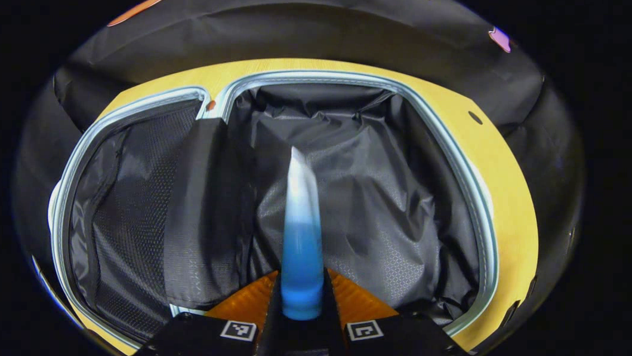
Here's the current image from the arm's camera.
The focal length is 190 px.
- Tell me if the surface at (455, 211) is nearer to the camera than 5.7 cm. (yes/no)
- No.
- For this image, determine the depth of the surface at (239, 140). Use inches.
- Depth: 6.2 in.
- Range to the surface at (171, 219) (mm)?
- Roughly 85 mm.
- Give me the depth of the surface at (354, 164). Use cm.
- The surface at (354, 164) sits about 19.7 cm away.
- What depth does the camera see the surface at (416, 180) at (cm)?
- I'd estimate 18.9 cm.
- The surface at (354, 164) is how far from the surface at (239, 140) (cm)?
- Roughly 11.7 cm.
